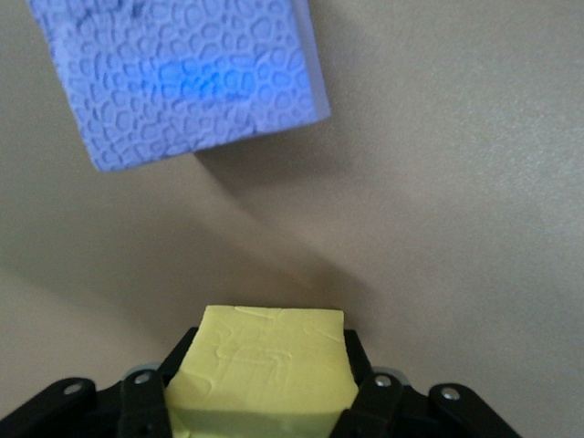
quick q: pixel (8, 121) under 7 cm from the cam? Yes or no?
no
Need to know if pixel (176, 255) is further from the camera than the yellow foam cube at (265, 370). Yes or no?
yes
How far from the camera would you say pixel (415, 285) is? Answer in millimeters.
around 150 mm
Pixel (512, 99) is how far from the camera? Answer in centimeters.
around 12.4 cm
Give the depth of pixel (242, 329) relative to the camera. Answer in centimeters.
around 14.0 cm
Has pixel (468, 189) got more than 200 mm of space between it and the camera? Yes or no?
no
